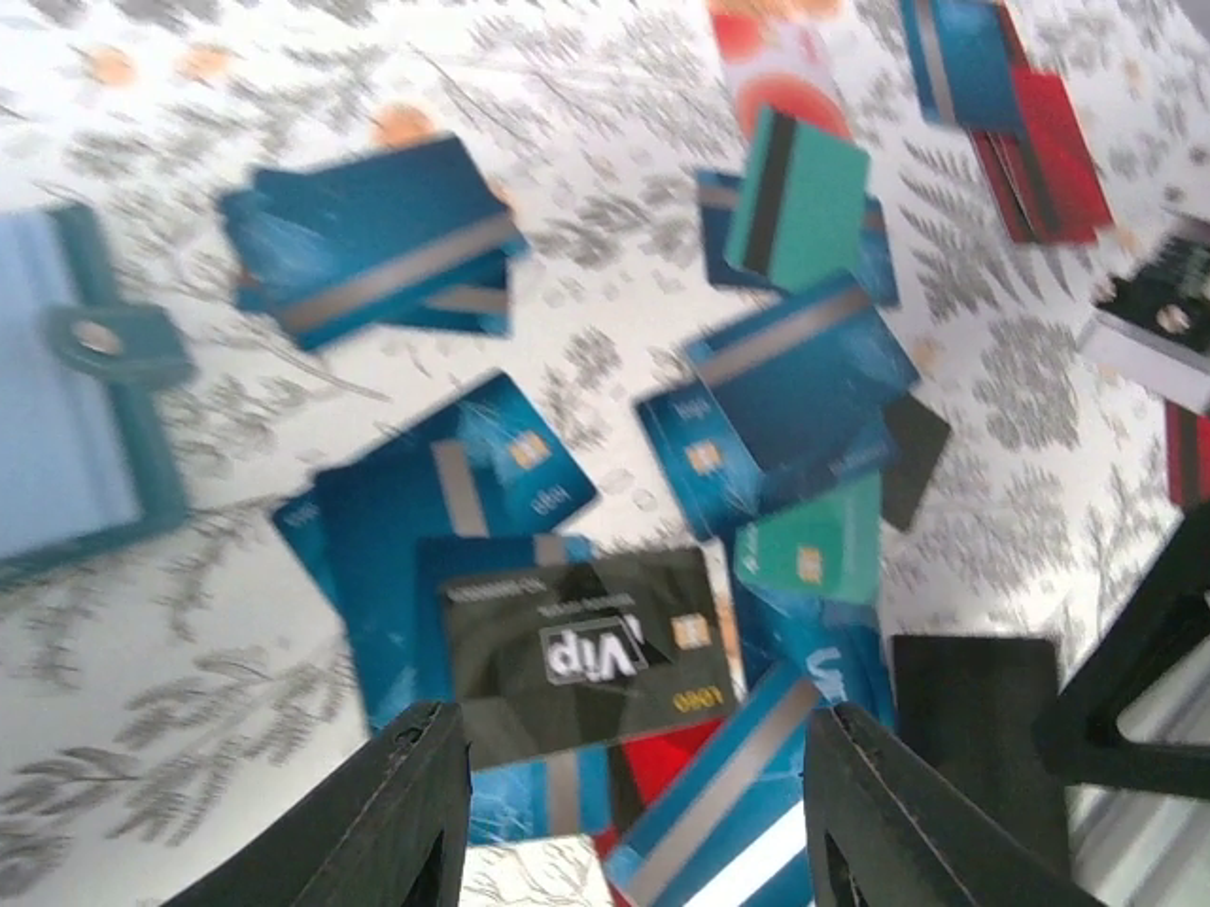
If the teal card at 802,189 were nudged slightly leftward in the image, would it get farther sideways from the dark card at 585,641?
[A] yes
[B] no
[B]

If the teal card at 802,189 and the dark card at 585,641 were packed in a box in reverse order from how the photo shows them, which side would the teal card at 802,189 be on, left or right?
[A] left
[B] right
[A]

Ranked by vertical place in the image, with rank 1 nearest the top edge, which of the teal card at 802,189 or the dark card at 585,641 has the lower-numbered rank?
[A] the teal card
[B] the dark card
[A]

